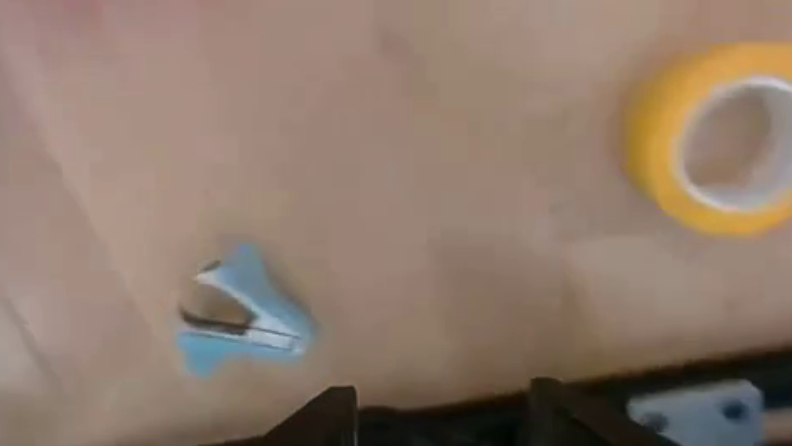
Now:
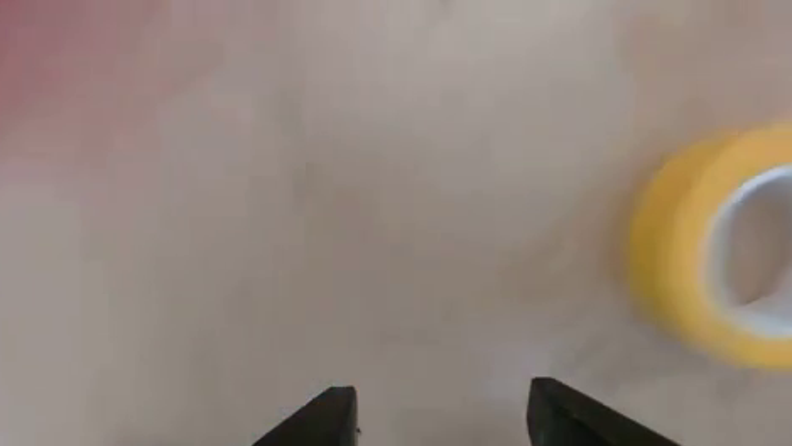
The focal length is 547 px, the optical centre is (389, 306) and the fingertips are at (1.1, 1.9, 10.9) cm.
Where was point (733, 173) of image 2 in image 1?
[711, 80]
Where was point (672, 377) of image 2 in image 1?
[640, 236]
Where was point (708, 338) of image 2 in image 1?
[672, 207]
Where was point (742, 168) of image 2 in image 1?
[718, 76]
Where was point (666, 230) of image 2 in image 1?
[652, 120]
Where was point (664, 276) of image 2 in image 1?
[645, 156]
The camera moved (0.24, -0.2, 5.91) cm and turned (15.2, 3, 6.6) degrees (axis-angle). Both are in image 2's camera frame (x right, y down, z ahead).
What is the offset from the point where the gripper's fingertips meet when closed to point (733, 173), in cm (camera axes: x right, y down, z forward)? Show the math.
Same point in image 1: (711, 80)
Lens distortion: small
Without the rotation = (711, 80) rotated by (-15.2, -3, -6.6) degrees = (634, 210)
Parallax in x = 634 - 733 = -99 px
Pixels from centre = 634 - 389 = 245 px
Depth = (focal length * move right - pixels from centre * move ahead) / parallax = (547 * 0.24 - 245 * 5.91) / (-99) = (131.28 - 1447.95) / (-99) = -1316.67 / (-99) = 13.3 cm
Right of the camera ≈ 8.5 cm
Down from the camera ≈ -3.3 cm
From the fingertips = (right, down, depth) - fingertips = (8.5, -3.3, 13.3) - (1.1, 1.9, 10.9) = (7.4, -5.2, 2.4) cm
Is that point where the fingertips would close? no
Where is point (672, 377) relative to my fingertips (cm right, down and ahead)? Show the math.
Same point in image 1: (640, 236)
Lens distortion: small
Without the rotation = (640, 236) rotated by (-15.2, -3, -6.6) degrees = (604, 355)
Parallax in x = 604 - 672 = -68 px
Pixels from centre = 604 - 389 = 215 px
Depth = (focal length * move right - pixels from centre * move ahead) / parallax = (547 * 0.24 - 215 * 5.91) / (-68) = (131.28 - 1270.65) / (-68) = -1139.37 / (-68) = 16.8 cm
Right of the camera = (x - centre x) * depth / focal length = (672 - 389) * 16.8 / 547 = 8.7 cm
Down from the camera = (y - centre y) * depth / focal length = (377 - 306) * 16.8 / 547 = 2.2 cm
From the fingertips = (right, down, depth) - fingertips = (8.7, 2.2, 16.8) - (1.1, 1.9, 10.9) = (7.6, 0.3, 5.9) cm
Is that point where the fingertips would close? no
